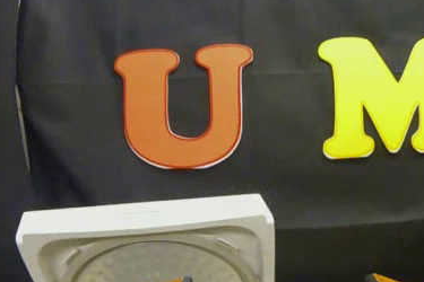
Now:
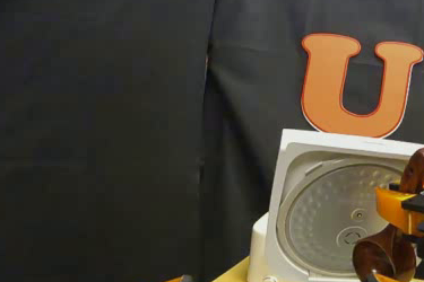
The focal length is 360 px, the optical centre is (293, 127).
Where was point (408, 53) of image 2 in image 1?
[235, 55]
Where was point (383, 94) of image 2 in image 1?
[214, 108]
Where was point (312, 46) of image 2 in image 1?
[126, 68]
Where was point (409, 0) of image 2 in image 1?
out of view
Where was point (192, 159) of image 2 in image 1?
hidden
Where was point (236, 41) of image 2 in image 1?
[46, 76]
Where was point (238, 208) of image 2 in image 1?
hidden
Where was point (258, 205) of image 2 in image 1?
hidden
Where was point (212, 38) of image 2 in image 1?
[23, 78]
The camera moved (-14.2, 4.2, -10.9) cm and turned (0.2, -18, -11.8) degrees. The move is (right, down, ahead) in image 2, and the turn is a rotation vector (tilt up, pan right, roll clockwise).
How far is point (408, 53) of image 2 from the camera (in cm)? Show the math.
In image 1: (235, 55)
Lens distortion: too large to triangulate
Depth ≈ 85.3 cm
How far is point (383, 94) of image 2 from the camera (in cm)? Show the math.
In image 1: (214, 108)
Lens distortion: too large to triangulate
Depth ≈ 86.8 cm
